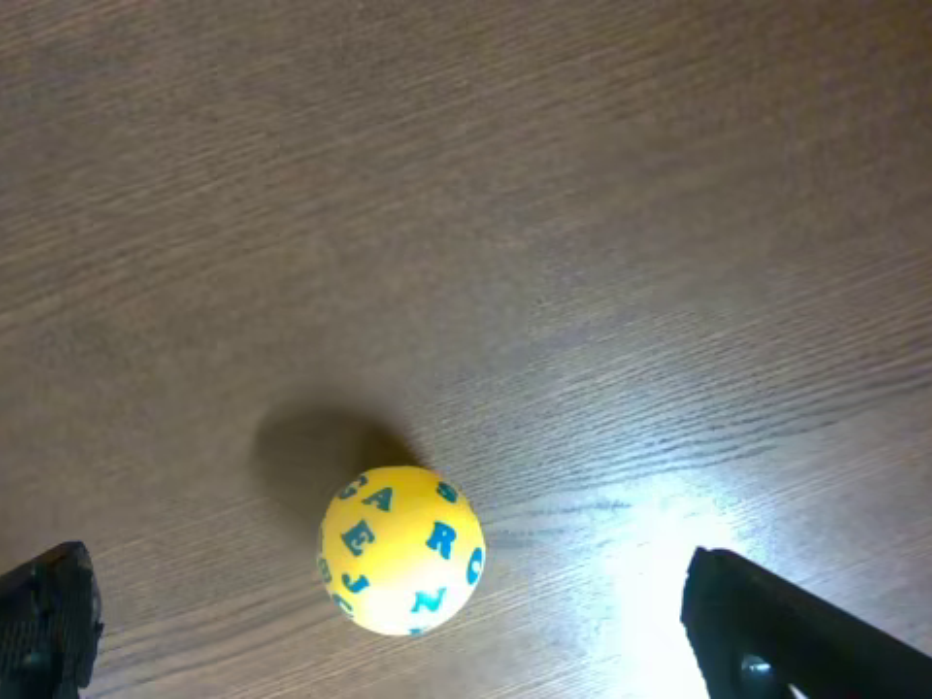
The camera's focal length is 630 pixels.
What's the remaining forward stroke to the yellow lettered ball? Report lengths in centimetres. 10.6
